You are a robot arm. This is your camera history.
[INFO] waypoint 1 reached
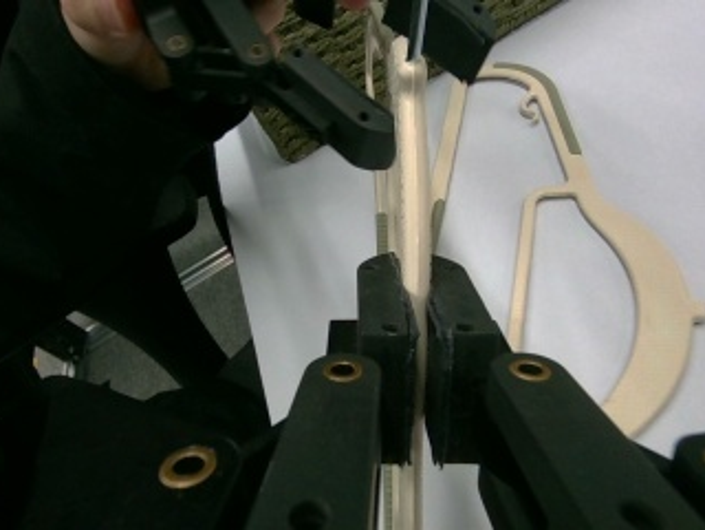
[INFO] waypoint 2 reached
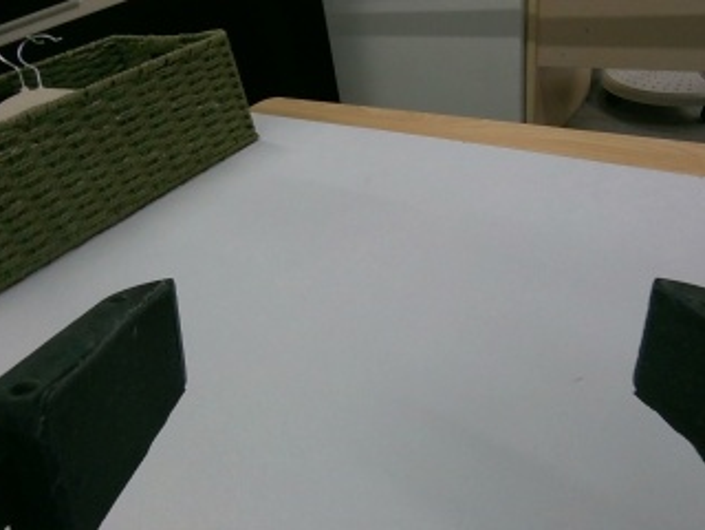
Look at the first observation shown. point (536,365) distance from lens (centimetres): 7
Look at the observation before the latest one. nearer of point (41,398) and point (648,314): point (648,314)
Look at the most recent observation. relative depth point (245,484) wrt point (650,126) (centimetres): -137
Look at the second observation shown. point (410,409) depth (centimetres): 25
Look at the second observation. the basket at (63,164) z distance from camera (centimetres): 42
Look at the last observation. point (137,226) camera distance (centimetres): 46
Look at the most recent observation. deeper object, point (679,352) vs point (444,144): point (444,144)
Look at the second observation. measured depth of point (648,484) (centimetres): 19
